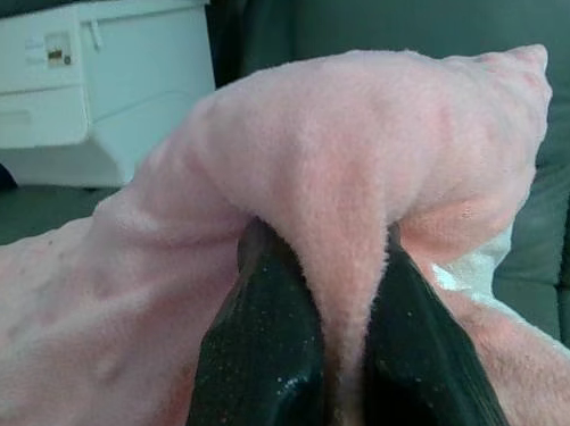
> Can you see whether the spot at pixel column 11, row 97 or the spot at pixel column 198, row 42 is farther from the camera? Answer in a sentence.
The spot at pixel column 198, row 42 is the farther one.
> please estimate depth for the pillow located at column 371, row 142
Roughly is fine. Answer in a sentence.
I'd say 73 mm.
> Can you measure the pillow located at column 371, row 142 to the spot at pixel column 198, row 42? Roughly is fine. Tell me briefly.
910 mm or so.
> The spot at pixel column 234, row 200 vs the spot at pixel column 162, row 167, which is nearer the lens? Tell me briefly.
Closer: the spot at pixel column 234, row 200
